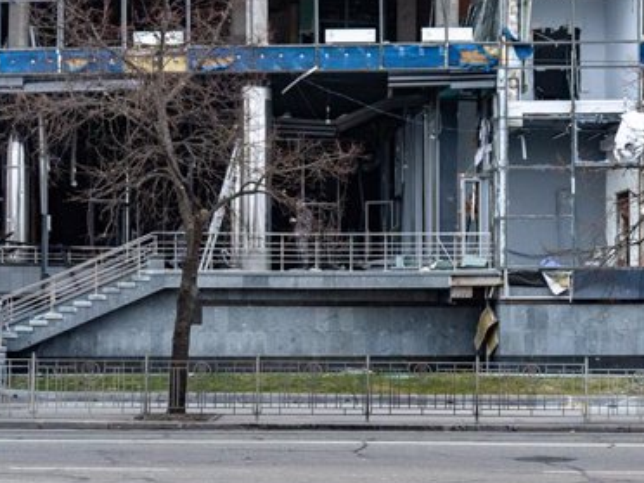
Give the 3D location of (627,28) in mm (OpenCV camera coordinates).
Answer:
(8016, -5588, 39012)

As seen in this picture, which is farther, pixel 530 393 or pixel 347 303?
pixel 347 303

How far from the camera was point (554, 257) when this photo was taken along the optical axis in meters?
37.5

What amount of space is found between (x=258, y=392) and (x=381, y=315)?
12384 mm

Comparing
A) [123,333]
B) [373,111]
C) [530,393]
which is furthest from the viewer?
[373,111]

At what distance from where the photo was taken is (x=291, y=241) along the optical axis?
146ft

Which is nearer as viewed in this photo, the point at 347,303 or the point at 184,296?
the point at 184,296

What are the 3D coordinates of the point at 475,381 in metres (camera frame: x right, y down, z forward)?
(2.67, 2.45, 26.10)

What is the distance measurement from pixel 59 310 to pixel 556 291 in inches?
487

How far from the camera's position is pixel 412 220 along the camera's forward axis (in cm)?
4545

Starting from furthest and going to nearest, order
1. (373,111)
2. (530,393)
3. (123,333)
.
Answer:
(373,111) → (123,333) → (530,393)

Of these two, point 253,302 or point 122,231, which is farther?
point 122,231

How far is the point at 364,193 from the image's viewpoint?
5122 cm

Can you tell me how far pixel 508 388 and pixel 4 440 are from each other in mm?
8837

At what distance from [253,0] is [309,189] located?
347 inches

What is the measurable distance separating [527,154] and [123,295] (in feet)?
37.2

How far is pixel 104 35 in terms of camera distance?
1557 inches

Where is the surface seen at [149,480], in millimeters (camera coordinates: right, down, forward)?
(-1972, 2739, 17335)

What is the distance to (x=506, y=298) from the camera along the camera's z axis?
37.3 m

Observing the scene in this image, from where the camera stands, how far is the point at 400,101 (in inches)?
1715

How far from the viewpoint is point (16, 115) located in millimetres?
36635

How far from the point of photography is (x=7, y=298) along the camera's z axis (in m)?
38.2

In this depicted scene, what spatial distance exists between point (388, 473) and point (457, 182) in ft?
82.7
